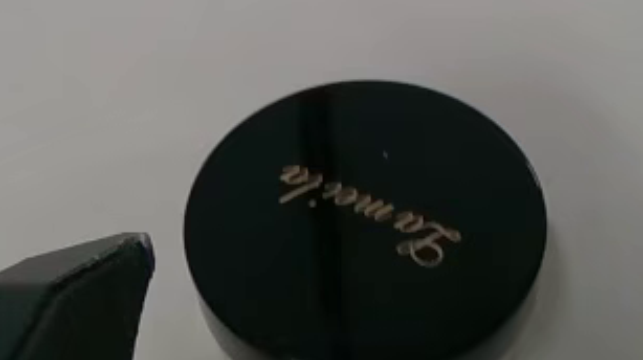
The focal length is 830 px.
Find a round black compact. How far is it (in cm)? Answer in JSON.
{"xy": [365, 220], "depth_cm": 11.5}
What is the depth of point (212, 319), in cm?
11.2
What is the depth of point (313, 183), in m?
0.12
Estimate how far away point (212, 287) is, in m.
0.11
